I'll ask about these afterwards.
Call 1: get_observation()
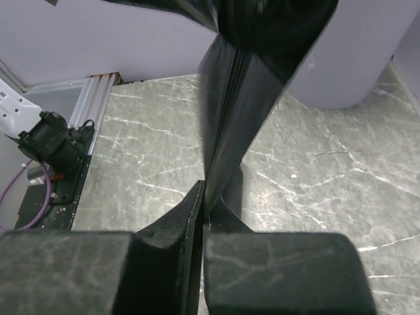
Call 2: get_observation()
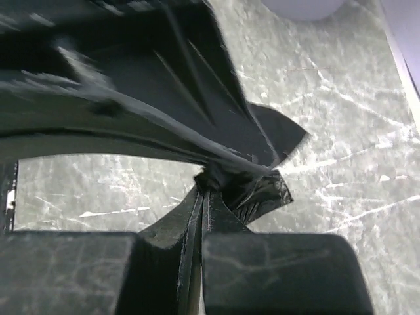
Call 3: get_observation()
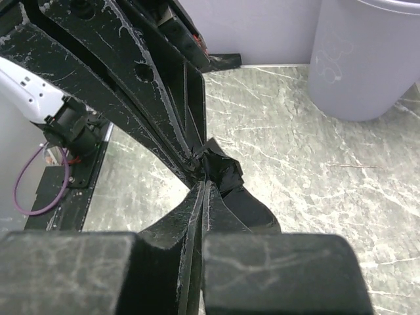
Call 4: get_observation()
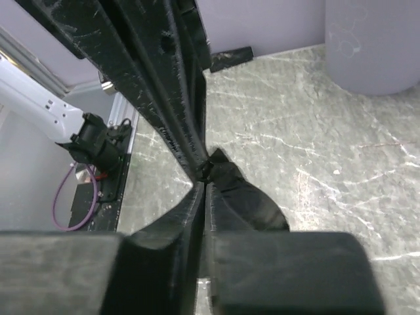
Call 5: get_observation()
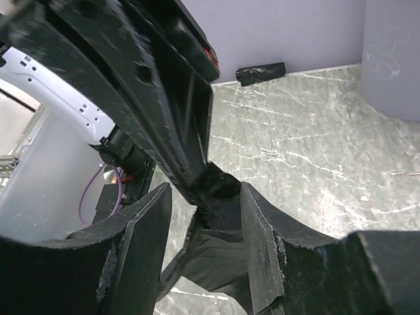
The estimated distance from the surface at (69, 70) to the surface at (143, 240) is 0.09 metres.
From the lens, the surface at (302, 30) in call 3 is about 0.62 metres away.
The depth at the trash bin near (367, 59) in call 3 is 0.41 metres.
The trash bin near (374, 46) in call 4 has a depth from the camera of 0.41 metres.
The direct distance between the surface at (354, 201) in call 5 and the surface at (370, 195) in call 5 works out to 0.03 metres.
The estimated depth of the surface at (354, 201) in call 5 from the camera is 0.44 metres.
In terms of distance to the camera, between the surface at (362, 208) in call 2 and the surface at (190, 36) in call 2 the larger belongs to the surface at (362, 208) in call 2.
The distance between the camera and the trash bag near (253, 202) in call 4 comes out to 0.16 metres.
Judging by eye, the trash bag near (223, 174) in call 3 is 0.16 metres from the camera.
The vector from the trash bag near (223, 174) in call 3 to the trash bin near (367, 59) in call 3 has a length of 0.39 metres.
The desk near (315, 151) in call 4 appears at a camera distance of 0.49 metres.
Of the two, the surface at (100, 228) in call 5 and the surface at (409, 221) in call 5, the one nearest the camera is the surface at (100, 228) in call 5.
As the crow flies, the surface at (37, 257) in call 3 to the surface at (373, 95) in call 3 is 0.57 metres.
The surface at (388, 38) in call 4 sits 0.39 metres from the camera.
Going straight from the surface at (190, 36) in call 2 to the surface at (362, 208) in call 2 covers 0.43 metres.
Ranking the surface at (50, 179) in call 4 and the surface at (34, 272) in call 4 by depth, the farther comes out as the surface at (50, 179) in call 4.
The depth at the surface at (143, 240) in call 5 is 0.09 metres.
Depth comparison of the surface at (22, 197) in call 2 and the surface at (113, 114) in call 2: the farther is the surface at (22, 197) in call 2.
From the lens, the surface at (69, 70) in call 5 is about 0.12 metres away.
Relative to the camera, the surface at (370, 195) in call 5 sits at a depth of 0.43 metres.
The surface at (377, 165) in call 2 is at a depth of 0.45 metres.
